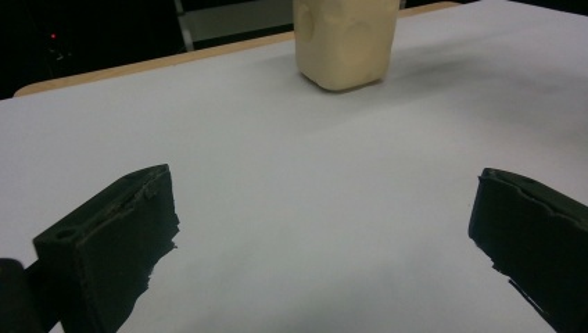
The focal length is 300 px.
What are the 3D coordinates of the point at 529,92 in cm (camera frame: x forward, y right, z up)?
(29.8, 23.5, 7.5)

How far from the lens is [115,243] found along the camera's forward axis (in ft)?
0.21

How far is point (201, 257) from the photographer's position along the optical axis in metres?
0.17

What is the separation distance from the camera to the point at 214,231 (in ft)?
0.61

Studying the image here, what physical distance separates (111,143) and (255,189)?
14.7 centimetres

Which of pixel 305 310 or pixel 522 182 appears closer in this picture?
pixel 522 182

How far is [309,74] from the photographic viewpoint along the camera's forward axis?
12.57 inches

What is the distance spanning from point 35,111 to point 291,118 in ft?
0.89

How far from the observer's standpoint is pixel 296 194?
20.6cm

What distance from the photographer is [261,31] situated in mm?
1696

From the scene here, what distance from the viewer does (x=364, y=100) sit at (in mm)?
299

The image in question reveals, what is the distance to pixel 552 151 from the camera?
22.9 cm

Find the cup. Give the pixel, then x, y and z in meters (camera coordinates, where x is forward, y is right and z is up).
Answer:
[344,42], at (0.273, 0.046, 0.113)

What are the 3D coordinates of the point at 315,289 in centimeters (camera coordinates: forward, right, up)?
(15.5, 1.1, -6.3)

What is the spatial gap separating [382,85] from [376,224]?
0.19m

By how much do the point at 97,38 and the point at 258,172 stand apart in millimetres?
1638

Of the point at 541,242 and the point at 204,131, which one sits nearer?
the point at 541,242

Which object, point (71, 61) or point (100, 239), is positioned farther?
point (71, 61)
